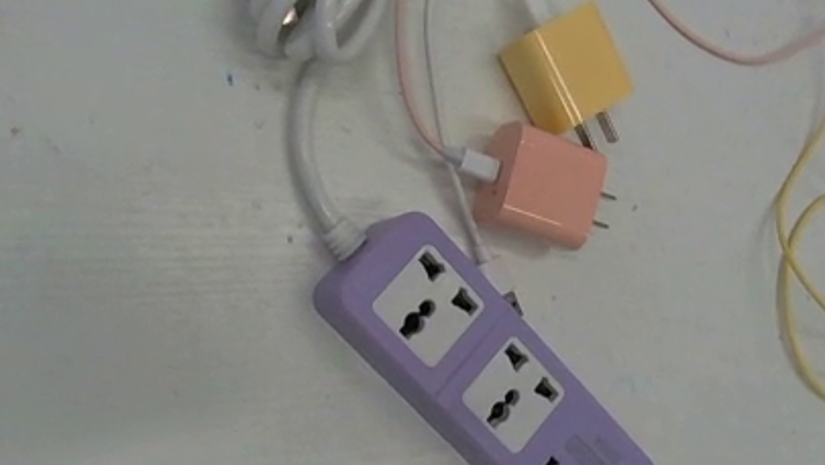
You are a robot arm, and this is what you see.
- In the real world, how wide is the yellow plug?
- About 4.4 cm, judging by the image.
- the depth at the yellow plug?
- Roughly 31.9 cm from the viewpoint.
